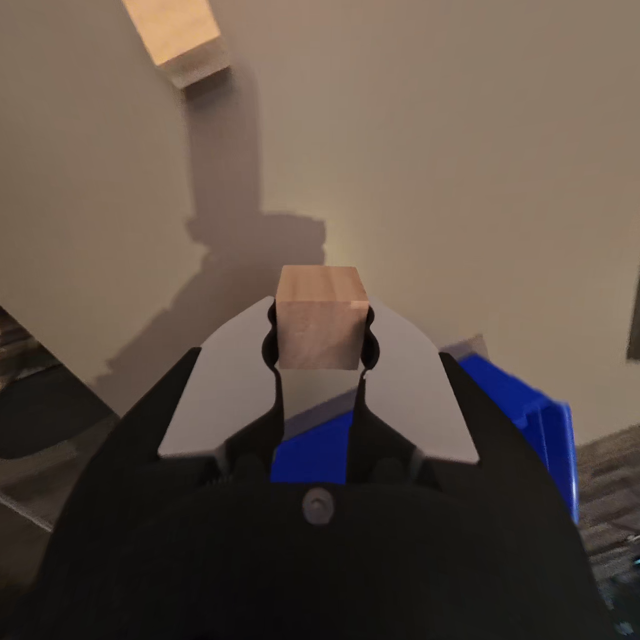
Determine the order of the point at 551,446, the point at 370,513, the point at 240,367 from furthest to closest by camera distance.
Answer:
the point at 551,446, the point at 240,367, the point at 370,513

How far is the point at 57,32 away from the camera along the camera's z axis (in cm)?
16.4

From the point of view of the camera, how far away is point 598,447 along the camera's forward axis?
1681mm

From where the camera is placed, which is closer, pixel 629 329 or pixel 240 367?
pixel 240 367

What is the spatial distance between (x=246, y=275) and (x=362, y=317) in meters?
0.158

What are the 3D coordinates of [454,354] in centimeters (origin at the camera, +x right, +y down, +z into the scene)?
(15.5, 4.0, 31.0)

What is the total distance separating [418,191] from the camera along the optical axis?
9.02 inches

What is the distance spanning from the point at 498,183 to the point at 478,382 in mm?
186

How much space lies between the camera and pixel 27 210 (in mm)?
201

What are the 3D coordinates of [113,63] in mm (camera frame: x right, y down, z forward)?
(-133, -165, 173)

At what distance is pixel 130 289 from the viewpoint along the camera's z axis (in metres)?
0.235

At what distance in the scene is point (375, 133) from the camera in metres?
0.207

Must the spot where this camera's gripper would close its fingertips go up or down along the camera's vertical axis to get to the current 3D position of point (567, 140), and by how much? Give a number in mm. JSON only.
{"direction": "up", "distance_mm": 141}

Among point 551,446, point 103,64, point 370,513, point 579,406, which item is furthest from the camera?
point 579,406

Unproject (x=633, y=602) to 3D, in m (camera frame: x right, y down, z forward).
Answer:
(3.102, 2.789, 2.654)

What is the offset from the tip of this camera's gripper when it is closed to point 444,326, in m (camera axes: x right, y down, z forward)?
(0.135, 0.017, 0.148)

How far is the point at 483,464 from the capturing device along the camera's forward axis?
0.060 metres

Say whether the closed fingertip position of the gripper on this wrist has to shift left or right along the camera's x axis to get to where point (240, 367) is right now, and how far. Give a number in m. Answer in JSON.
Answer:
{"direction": "left", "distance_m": 0.025}

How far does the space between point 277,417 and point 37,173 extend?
0.856ft

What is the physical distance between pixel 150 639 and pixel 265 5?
276 mm

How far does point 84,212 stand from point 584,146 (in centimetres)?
41.2

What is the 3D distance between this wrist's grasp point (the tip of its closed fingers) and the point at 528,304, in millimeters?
271

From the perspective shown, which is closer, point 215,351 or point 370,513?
point 370,513

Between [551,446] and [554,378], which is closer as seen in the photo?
[551,446]

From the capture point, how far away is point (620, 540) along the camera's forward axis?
7.444 ft

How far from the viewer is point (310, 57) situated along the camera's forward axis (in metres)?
0.183

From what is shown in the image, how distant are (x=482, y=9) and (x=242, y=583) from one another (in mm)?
314
